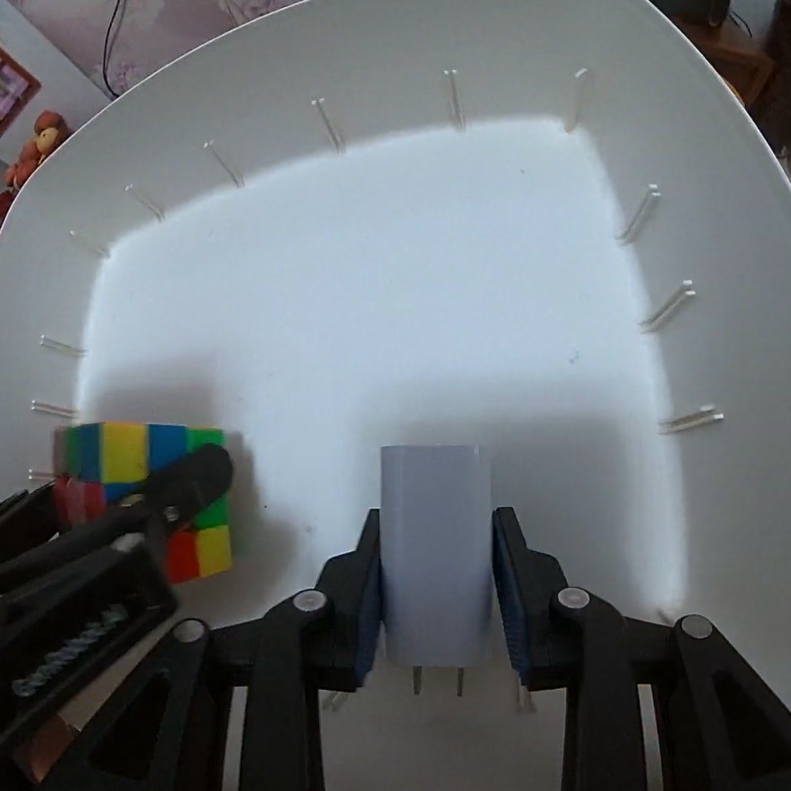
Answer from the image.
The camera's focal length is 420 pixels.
Which of these is closer to the viewer: the long white bin or the white rectangular charger block @ (x=433, y=490)? Tell me briefly. Answer: The white rectangular charger block, by the look of it.
I'm wondering whether the white rectangular charger block @ (x=433, y=490) is less wide than 4 centimeters. Reply YES or NO. Answer: YES
